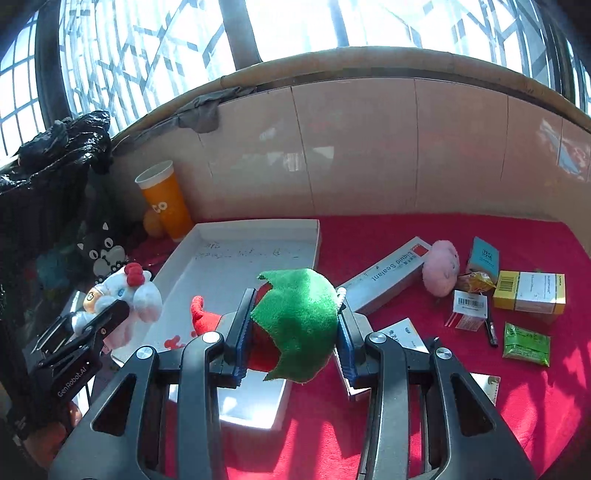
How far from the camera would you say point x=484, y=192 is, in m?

0.318 m

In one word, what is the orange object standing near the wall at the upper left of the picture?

Cup

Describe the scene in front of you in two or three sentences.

A black gripper is holding a red and green soft item above a table covered with a bright red cloth, partly over a shallow white tray. Small boxes, packets and a fuzzy pink object lie to the right, while an orange cup and a white plush toy are to the left. Behind the table is a curved, pale tiled wall with bright windows above it.

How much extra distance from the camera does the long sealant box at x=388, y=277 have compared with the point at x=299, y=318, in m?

0.175 m

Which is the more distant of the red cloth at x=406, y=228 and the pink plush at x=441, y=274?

The red cloth

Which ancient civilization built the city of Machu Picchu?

Machu Picchu was built by the Inca.

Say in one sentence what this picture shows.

A robotic gripper grasps a soft red and green item over a red-covered table scattered with small boxes, packets and plush toys.

